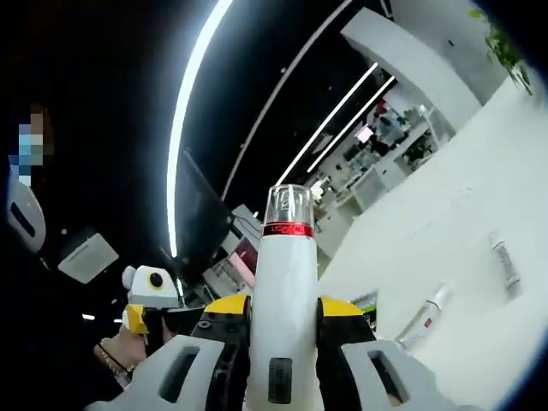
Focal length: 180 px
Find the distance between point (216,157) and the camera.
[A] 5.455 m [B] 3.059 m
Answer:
B
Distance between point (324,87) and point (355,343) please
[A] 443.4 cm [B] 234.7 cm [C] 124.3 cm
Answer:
A
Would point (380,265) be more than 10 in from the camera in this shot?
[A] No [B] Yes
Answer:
B
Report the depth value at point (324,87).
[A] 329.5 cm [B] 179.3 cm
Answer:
A
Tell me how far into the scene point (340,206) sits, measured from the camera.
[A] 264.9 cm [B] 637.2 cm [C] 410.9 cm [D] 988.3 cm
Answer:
A
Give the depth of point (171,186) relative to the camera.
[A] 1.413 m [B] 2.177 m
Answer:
B
